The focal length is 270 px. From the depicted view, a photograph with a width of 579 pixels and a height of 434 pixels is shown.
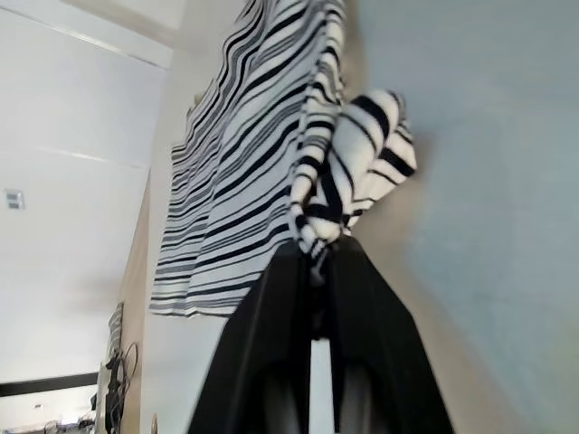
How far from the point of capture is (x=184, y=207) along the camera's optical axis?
32.7cm

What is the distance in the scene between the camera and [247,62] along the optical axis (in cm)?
20.9

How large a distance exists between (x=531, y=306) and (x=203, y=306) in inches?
8.05

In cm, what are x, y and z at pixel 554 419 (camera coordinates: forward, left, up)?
(6.6, -6.3, -4.6)

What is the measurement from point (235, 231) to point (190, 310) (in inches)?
4.07

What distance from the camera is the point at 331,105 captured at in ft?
0.362

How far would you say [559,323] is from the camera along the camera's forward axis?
2.67 inches

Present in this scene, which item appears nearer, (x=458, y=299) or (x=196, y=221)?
(x=458, y=299)

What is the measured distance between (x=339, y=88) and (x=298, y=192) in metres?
0.067

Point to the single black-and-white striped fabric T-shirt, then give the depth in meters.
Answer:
(245, 163), 0.192 meters

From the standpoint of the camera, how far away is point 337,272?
0.068m

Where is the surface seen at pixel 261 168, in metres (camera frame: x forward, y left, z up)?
(0.175, 0.024, 0.041)

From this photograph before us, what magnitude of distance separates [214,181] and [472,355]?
220mm

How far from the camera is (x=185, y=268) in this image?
272 mm

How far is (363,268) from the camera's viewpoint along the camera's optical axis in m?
0.069

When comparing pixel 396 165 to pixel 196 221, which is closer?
pixel 396 165

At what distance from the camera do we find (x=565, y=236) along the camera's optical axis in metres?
0.069

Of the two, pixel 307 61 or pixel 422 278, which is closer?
pixel 422 278
